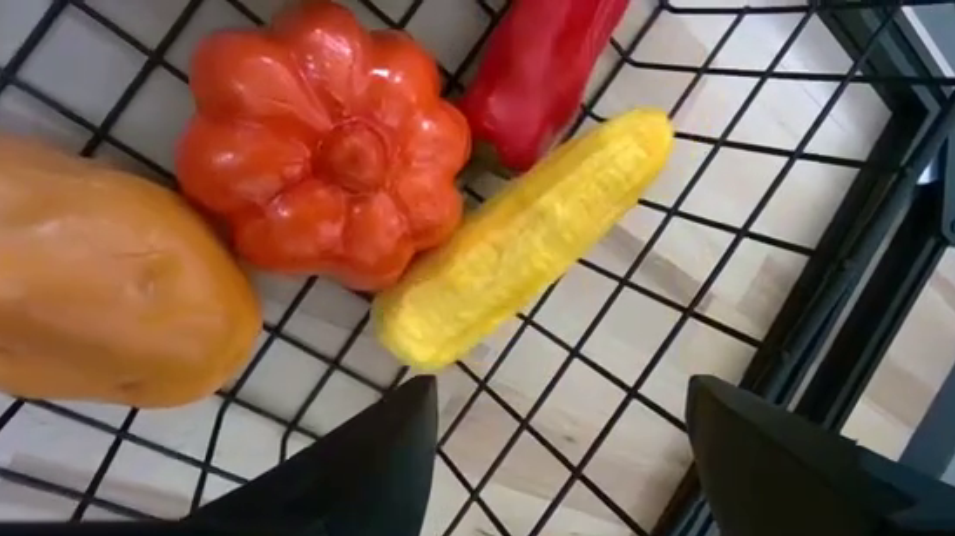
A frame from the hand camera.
In image space, the end effector points at the orange-red pumpkin at [326, 147] after moving up.
In image space, the end effector points at the red pepper at [535, 72] after moving up.
In image space, the end effector points at the yellow corn cob at [527, 235] after moving up.
The arm's lateral step to align the jaws with the red pepper at [535, 72] is 0.7 centimeters left.
The along-axis distance from the fingertips to the yellow corn cob at [527, 235] works out to 8.3 centimeters.
The left-right offset of the yellow corn cob at [527, 235] with respect to the end effector is 0.9 centimeters left.
